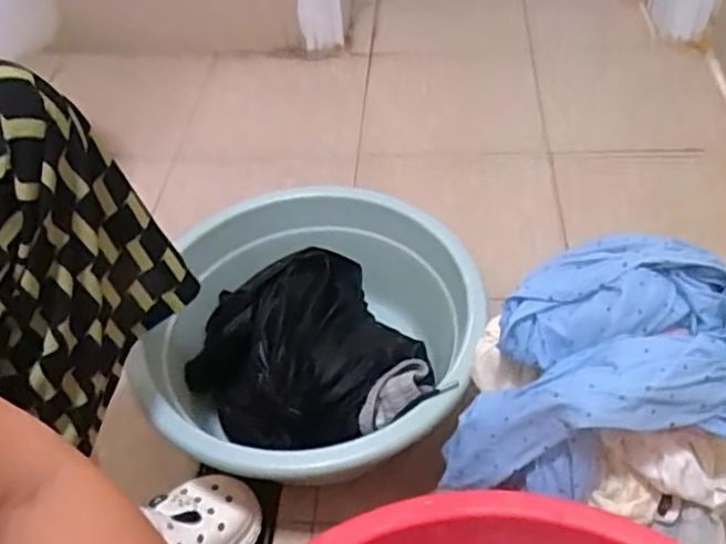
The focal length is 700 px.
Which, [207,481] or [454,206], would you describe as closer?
[207,481]

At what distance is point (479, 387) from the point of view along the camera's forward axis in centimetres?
66.8

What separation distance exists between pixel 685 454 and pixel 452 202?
66.1 centimetres

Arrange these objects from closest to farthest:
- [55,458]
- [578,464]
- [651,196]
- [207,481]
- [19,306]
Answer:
[55,458]
[19,306]
[578,464]
[207,481]
[651,196]

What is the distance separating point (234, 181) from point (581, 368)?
0.83 meters

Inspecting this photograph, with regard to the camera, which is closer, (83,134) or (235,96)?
(83,134)

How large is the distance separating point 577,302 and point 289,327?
30.3 cm

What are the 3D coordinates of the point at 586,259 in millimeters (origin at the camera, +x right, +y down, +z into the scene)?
(203, -12, 632)

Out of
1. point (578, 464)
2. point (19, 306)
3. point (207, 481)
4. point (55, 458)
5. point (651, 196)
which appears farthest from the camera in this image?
point (651, 196)

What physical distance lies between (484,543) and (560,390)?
0.14 metres

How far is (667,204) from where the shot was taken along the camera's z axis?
3.731 ft

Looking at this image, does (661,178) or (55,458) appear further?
(661,178)

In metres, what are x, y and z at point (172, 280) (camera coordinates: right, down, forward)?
(-0.185, 0.008, 0.675)

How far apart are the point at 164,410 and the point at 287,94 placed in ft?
2.58

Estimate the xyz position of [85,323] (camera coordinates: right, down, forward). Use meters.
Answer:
(-0.218, 0.041, 0.548)

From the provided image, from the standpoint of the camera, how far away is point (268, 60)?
140.2 centimetres

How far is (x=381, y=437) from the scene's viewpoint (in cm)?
65.5

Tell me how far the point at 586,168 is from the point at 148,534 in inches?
38.27

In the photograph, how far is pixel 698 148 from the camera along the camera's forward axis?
116.8 cm

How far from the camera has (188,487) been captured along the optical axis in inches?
29.18

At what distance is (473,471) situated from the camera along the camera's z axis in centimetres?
62.5

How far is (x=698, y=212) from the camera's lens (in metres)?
1.11

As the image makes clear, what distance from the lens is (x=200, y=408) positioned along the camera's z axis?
33.22 inches
